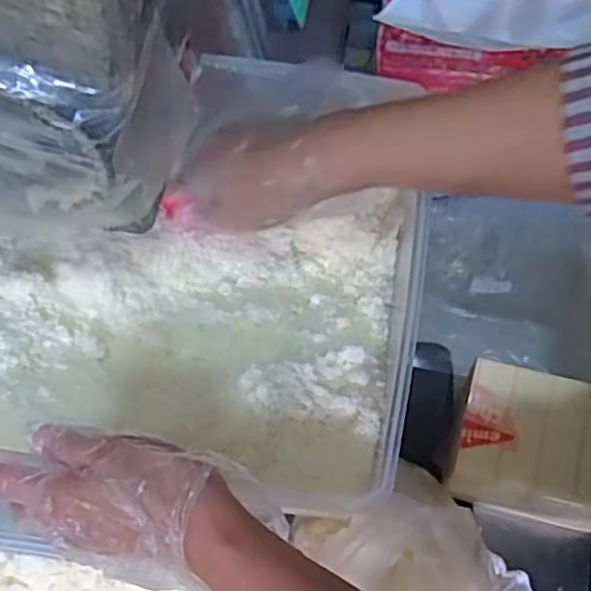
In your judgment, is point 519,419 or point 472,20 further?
point 472,20

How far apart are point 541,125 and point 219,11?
259mm

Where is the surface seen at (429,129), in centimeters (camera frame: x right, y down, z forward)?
(7.3, -8.6, 39.8)

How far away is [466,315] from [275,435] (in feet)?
0.84

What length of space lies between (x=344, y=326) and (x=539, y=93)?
0.625 feet

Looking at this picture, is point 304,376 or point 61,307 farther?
point 61,307

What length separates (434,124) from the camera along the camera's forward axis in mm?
398

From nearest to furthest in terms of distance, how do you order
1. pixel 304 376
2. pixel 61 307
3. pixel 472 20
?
pixel 304 376 < pixel 61 307 < pixel 472 20

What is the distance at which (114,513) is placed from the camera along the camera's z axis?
1.107ft

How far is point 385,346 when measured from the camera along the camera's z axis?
48.1 centimetres

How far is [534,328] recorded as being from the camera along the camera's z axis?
602mm

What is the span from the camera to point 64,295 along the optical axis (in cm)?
49.3

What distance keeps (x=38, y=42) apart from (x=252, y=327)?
23.6cm

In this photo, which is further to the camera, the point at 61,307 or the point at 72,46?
the point at 61,307

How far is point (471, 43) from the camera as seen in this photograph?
59.9 centimetres

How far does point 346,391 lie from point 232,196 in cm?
14.1

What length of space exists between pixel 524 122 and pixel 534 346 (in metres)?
0.27

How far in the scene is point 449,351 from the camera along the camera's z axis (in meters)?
0.60

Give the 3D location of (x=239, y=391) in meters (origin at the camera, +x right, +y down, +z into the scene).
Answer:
(-0.034, 0.061, 0.423)

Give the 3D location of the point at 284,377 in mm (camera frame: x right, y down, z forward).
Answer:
(-7, 54, 436)

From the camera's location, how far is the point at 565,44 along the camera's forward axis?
1.943 feet

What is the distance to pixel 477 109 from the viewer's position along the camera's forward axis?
38.8cm

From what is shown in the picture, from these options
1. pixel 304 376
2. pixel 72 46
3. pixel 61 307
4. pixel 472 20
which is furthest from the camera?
pixel 472 20
